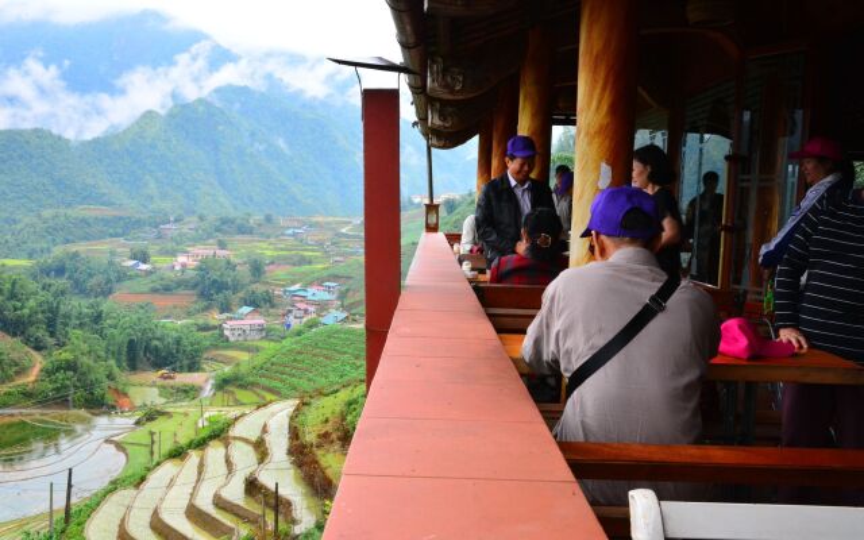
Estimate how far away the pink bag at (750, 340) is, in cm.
268.5
